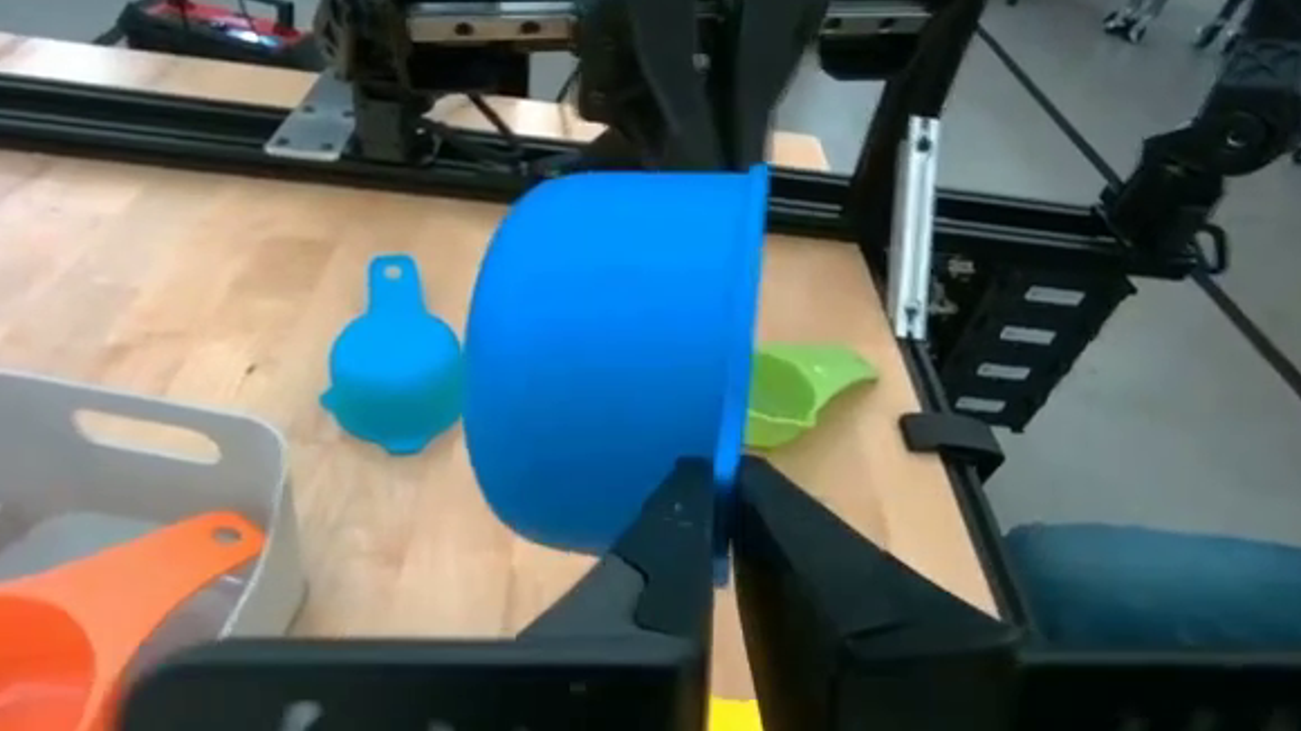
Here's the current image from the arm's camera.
<question>What's the blue cup at pixel (620,279)'s width?</question>
<answer>about 1.8 in</answer>
<question>Checking: how far is the blue cup at pixel (620,279) from my camera right now?</question>
<answer>about 4.5 in</answer>
<question>Before I go further, how long is the blue cup at pixel (620,279)?</question>
<answer>about 2.7 in</answer>
